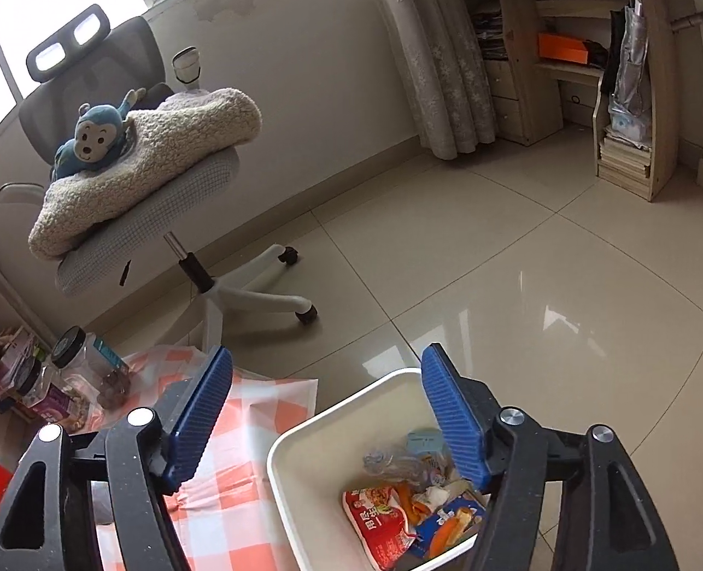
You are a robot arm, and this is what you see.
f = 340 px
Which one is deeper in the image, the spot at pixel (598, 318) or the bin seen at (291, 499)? The spot at pixel (598, 318) lies farther out.
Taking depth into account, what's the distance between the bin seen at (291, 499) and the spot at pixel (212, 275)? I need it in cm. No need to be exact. Somewhere around 113 centimeters.
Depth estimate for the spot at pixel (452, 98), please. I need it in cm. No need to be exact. It's about 104 centimeters away.
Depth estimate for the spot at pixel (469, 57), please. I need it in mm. Looks like 967 millimeters.
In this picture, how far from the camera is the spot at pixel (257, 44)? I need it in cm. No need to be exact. It's about 96 centimeters away.
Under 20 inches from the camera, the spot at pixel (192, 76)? no
